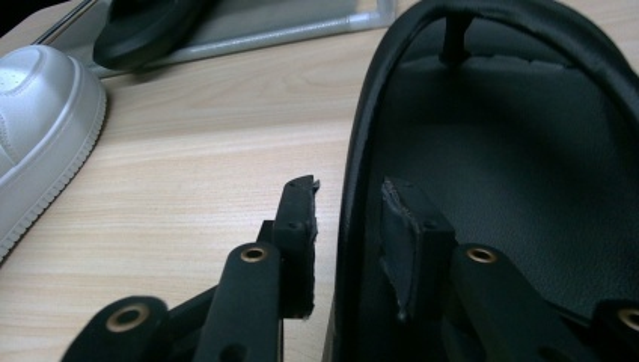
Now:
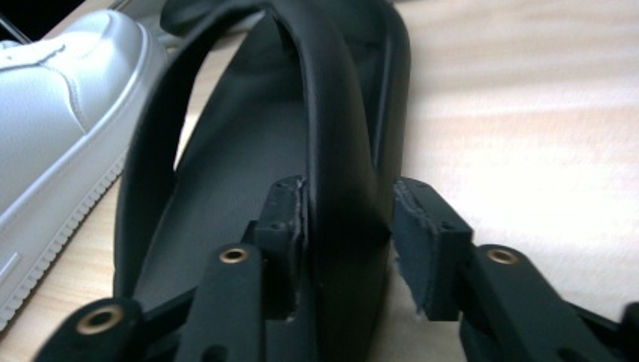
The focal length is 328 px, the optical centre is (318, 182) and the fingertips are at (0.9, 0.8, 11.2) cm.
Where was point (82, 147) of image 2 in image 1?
[11, 177]
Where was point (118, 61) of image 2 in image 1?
[49, 95]
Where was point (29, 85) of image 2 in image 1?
out of view
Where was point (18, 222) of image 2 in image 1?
out of view
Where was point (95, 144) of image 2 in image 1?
[26, 174]
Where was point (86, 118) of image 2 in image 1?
[15, 150]
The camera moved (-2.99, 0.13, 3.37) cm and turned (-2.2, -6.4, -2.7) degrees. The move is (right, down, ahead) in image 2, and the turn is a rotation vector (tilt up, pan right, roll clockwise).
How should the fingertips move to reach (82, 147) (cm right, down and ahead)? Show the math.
Same point in image 1: (11, 177)
Lens distortion: small
Without the rotation = (11, 177) rotated by (2.2, 6.4, 2.7) degrees = (74, 153)
Shift in x = 74 − 82 = -8 px, too small to triangulate
Depth ≈ 19.3 cm
Right of the camera = (x − centre x) × depth ÷ focal length = (82 − 318) × 19.3 ÷ 328 = -13.9 cm
Down from the camera = (y − centre y) × depth ÷ focal length = (147 − 182) × 19.3 ÷ 328 = -2.1 cm
From the fingertips = (right, down, depth) − fingertips = (-13.9, -2.1, 19.3) − (0.9, 0.8, 11.2) = (-14.8, -2.9, 8.1) cm
Between the fingers? no
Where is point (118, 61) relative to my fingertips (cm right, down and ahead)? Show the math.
Same point in image 1: (49, 95)
Lens distortion: small
Without the rotation = (49, 95) rotated by (2.2, 6.4, 2.7) degrees = (107, 78)
Shift in y = 78 − 61 = 17 px
Pixels from centre = 78 − 182 = -104 px
Depth = (focal length × move down − pixels from centre × move ahead) ÷ shift = (328 × 0.13 − (-104) × 3.37) ÷ 17 = (42.64 − (-350.48)) ÷ 17 = 393.12 ÷ 17 = 23.1 cm
Right of the camera = (x − centre x) × depth ÷ focal length = (118 − 318) × 23.1 ÷ 328 = -14.1 cm
Down from the camera = (y − centre y) × depth ÷ focal length = (61 − 182) × 23.1 ÷ 328 = -8.5 cm
From the fingertips = (right, down, depth) − fingertips = (-14.1, -8.5, 23.1) − (0.9, 0.8, 11.2) = (-15.0, -9.3, 11.9) cm
Between the fingers? no
